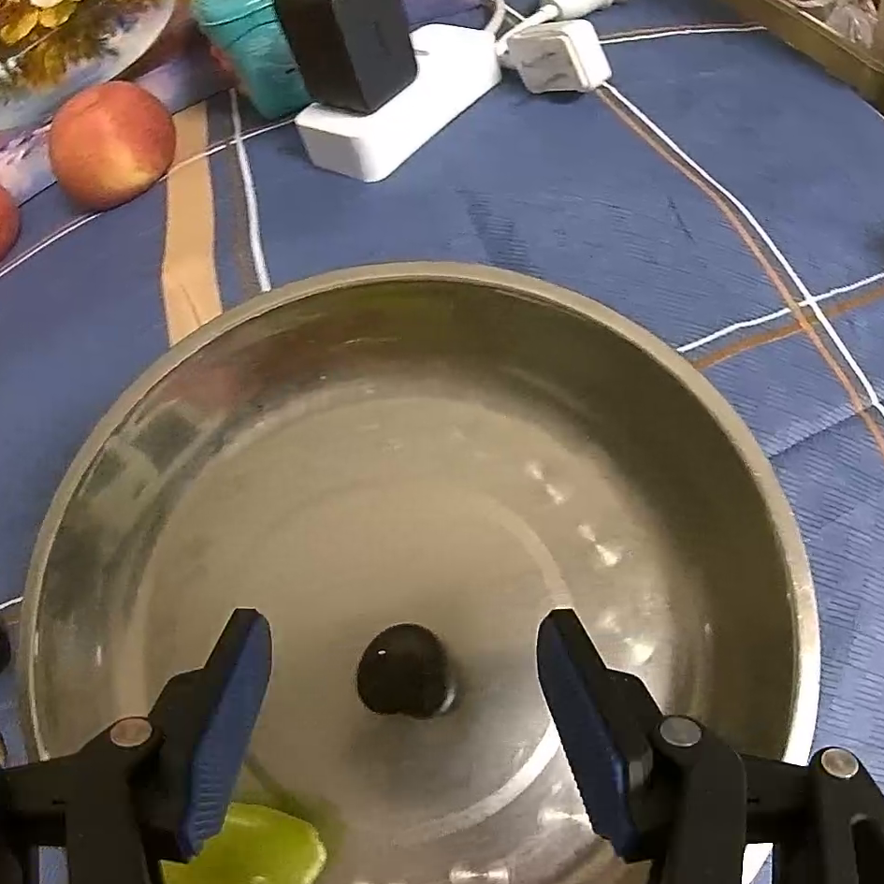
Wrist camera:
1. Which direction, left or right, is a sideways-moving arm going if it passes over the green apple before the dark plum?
right
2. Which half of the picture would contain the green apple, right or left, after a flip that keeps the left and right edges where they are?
left
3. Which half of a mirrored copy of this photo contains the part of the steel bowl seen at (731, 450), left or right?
left
